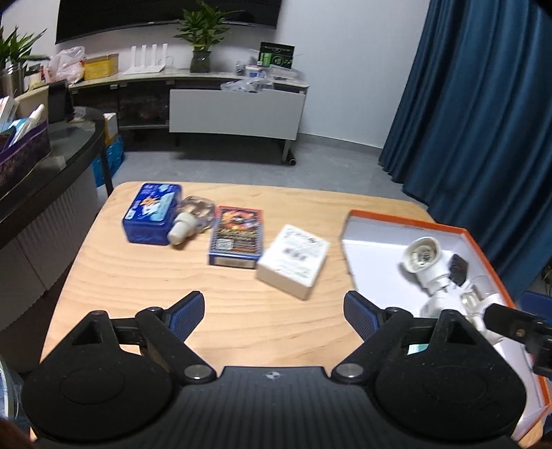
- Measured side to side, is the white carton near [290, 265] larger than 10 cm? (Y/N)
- N
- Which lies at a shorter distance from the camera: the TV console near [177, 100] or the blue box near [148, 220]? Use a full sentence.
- Checking the TV console near [177, 100] against the blue box near [148, 220], the one with less depth is the blue box.
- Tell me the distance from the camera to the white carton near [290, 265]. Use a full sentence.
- The camera is separated from the white carton near [290, 265] by 26.2 cm.
